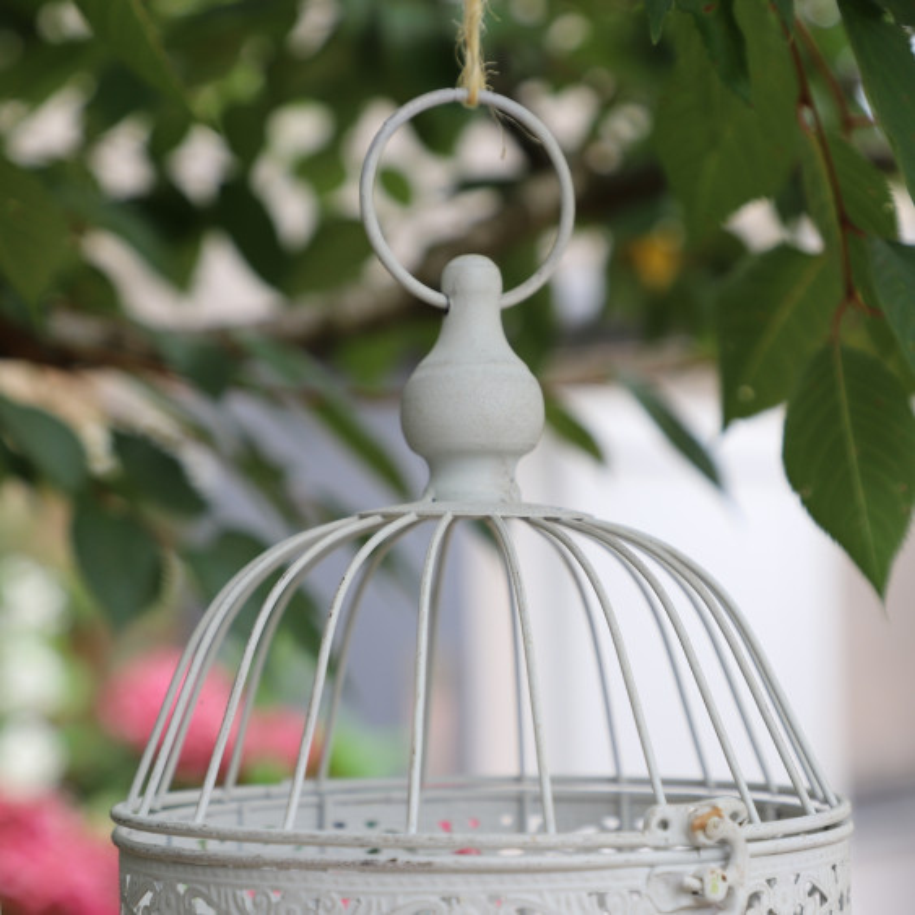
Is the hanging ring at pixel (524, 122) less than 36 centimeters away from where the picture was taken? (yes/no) no
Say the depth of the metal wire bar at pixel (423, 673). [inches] The range from the camera to the metal wire bar at pixel (423, 673) is 19.0 inches.
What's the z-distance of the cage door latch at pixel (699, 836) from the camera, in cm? The distance between the lens and the cage door latch at pixel (699, 836) is 46.1 centimeters.
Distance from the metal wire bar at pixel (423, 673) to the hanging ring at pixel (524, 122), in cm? Measured in 3D, the distance from the hanging ring at pixel (524, 122) to the metal wire bar at pixel (423, 673) is 14.7 centimeters.
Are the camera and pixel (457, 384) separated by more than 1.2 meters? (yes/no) no
